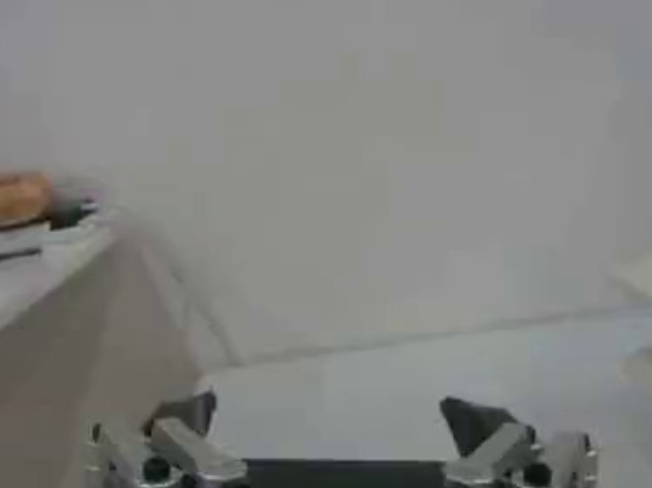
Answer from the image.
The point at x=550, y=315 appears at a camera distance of 68.4 centimeters.
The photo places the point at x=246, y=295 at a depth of 71.1 centimeters.
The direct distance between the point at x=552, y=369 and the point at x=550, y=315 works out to 10.7 centimeters.
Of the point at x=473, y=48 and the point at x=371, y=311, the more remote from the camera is the point at x=371, y=311.
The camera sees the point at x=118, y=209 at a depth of 69.1 centimeters.
